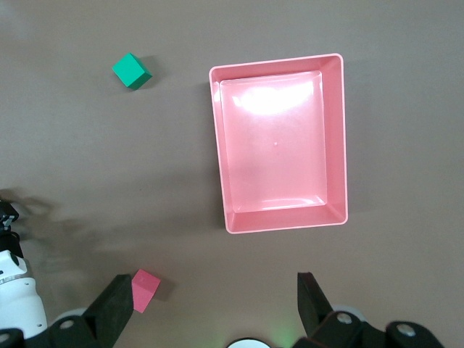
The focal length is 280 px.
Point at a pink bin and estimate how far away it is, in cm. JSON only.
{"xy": [279, 109], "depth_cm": 61.0}
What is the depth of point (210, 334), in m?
0.725
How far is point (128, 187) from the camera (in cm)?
65.7
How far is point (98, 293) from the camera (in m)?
0.713
